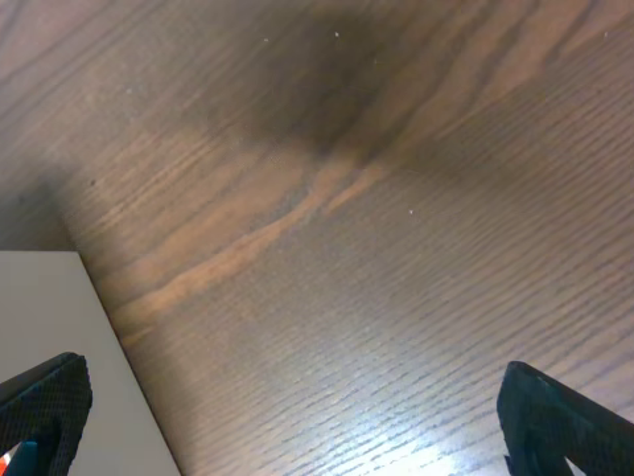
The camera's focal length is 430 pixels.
[request] Where along the depth axis is the spot at (107, 243), counting from the camera (metres)?
[reply] 0.290
[request] Is the spot at (118, 304) located more distant from the camera compared to the spot at (447, 146)?
[reply] yep
[request] Report the depth value at the spot at (105, 31). Use metres.
[reply] 0.300
[request] Depth order question: does the spot at (470, 399) come after the spot at (185, 245) going away from the camera?
[reply] nope
[request] Work out how far the spot at (398, 143) is from the camera's viewpoint. Use metres.
[reply] 0.253
